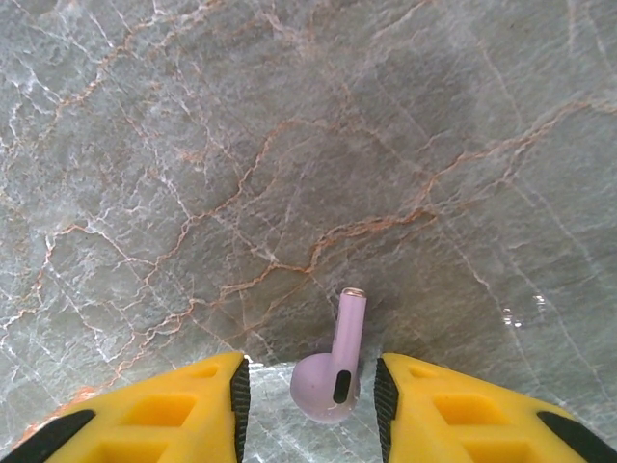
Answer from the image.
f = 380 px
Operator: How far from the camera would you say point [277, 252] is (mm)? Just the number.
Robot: 89
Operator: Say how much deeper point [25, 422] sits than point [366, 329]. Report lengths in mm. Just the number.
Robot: 36
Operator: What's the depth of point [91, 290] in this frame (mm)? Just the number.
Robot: 104
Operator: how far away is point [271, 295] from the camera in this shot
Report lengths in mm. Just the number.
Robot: 93
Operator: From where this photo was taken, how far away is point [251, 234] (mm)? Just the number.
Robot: 89
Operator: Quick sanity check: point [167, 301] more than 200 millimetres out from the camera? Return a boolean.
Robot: false
